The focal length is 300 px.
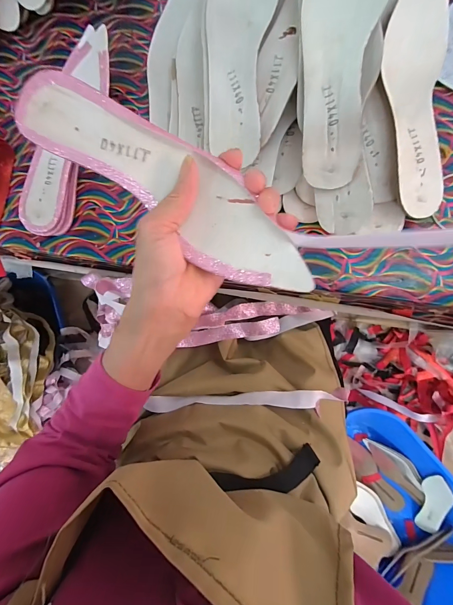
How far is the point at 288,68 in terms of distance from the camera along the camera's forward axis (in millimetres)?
319

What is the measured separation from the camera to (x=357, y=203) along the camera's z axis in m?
0.317

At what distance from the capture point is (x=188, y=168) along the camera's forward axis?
8.74 inches

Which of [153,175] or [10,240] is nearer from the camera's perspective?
[153,175]

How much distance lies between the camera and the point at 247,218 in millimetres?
228

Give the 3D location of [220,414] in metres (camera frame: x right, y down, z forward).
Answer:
(-0.007, 0.141, 0.374)

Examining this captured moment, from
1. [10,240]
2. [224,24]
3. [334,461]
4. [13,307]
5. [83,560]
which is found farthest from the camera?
[13,307]

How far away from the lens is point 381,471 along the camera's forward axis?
96.1cm

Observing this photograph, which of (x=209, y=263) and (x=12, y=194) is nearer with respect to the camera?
(x=209, y=263)

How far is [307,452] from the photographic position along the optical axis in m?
0.367

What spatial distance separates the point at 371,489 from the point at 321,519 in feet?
2.986

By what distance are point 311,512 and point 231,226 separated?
0.256 m

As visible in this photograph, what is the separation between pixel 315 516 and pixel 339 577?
0.059m

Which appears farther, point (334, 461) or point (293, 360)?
point (293, 360)

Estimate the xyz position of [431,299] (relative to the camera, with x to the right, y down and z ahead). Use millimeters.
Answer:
(234, -3, 341)

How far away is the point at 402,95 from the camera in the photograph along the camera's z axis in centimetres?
31.5

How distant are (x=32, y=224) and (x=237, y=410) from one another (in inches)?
14.27

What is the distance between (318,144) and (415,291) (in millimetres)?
196

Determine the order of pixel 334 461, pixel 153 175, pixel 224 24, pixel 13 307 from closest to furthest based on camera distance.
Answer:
pixel 153 175 → pixel 224 24 → pixel 334 461 → pixel 13 307

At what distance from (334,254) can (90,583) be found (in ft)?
1.177

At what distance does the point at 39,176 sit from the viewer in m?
0.392

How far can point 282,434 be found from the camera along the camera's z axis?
1.254 ft

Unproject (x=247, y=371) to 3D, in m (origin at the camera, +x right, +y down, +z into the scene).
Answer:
(0.031, 0.101, 0.439)
